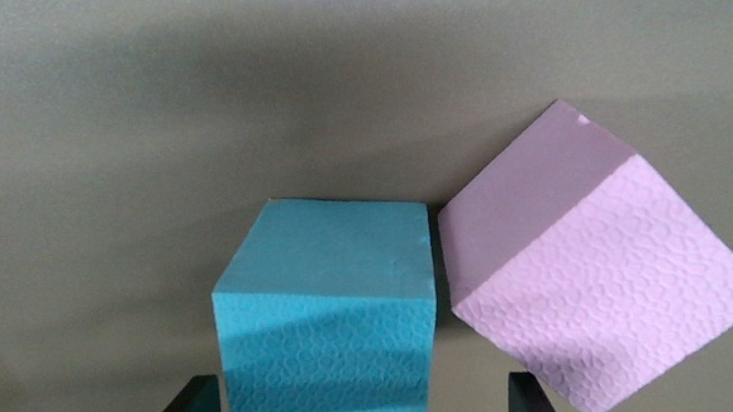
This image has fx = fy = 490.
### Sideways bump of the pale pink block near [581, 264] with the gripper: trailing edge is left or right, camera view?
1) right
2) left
2

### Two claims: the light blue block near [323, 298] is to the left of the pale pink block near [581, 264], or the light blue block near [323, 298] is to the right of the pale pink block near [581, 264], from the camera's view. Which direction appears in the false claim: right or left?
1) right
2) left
1

